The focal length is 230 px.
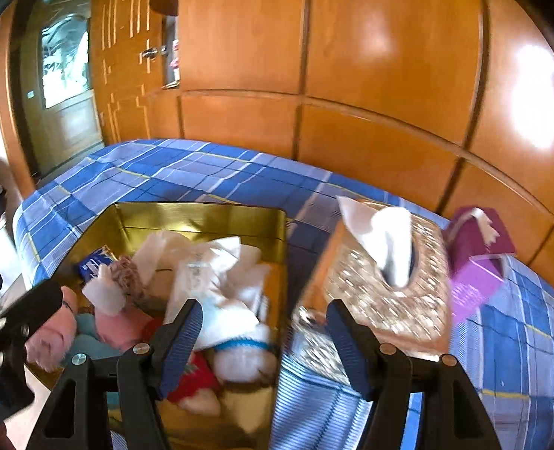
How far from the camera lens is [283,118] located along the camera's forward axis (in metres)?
0.507

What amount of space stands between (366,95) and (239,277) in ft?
1.410

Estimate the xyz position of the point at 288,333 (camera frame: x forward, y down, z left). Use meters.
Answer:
(0.162, 0.082, -0.010)

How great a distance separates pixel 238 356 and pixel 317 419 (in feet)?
0.307

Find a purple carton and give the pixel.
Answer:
(478, 256)

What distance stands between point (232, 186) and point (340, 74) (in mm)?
327

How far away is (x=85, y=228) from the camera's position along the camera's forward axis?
1.026 feet

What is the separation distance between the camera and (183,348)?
7.7 cm

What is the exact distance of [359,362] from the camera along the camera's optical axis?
0.069 metres

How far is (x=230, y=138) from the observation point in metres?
0.600

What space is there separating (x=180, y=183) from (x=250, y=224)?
0.718 feet

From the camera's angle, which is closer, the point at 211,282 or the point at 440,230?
the point at 211,282

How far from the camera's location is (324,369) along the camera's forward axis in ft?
0.516

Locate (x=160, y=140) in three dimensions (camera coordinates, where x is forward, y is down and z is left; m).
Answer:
(0.659, -0.289, 0.380)

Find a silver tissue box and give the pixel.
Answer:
(381, 279)

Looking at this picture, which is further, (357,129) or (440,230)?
(357,129)

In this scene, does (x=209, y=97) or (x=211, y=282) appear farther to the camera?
(x=209, y=97)

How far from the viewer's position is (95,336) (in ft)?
0.458

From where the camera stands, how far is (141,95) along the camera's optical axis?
1.070 meters
